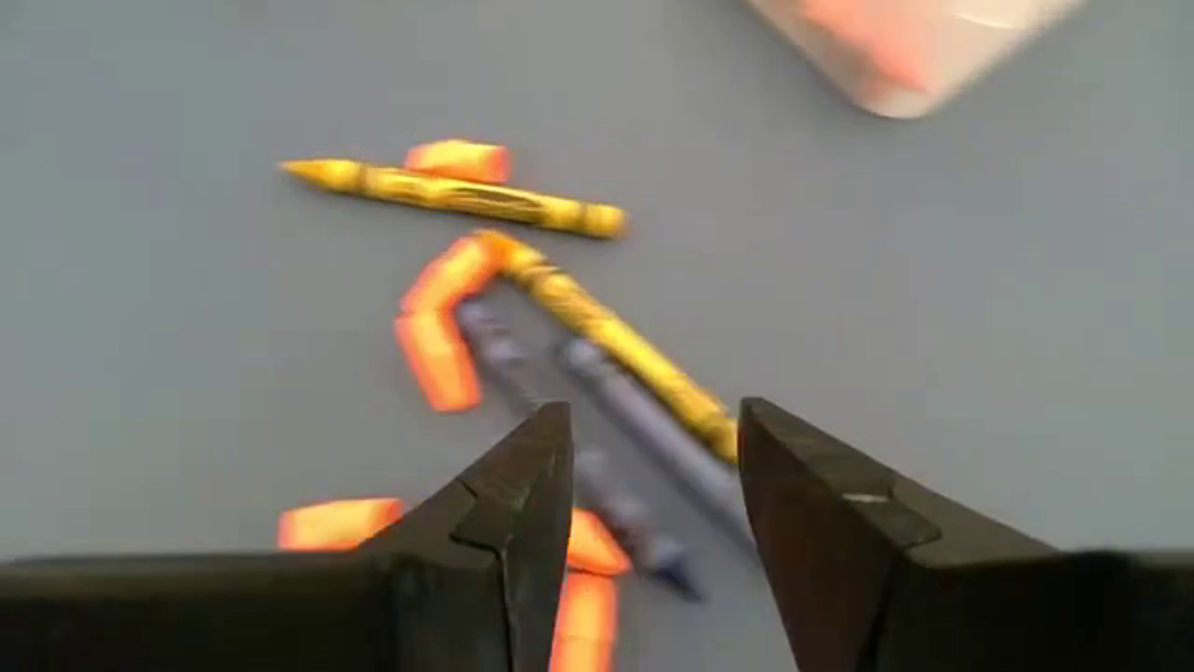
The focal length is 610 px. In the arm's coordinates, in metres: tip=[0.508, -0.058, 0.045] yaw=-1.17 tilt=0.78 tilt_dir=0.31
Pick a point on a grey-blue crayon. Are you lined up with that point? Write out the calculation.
Grey-blue crayon: at (657, 553)
Spot straight below the gripper: (624, 480)
Error right in the picture: about 0.007 m
Error up in the picture: about -0.017 m
Picture right, in the arm's axes = (cos(yaw), sin(yaw)) = (cos(-1.17), sin(-1.17)) = (0.390, -0.921)
Picture up, in the arm's axes = (-sin(yaw), cos(yaw)) = (0.921, 0.390)
Move = error right * picture right + error up * picture up = 0.007 * (0.390, -0.921) + (-0.017) * (0.921, 0.390) = (-0.013, -0.013) m
Target = tip + move = (0.508, -0.058) + (-0.013, -0.013) = (0.495, -0.071) m
Length of the move = sqrt((-0.013)^2 + (-0.013)^2) = 0.018 m
Lined up (within 0.02 m)? 0.018 < 0.02, so yes
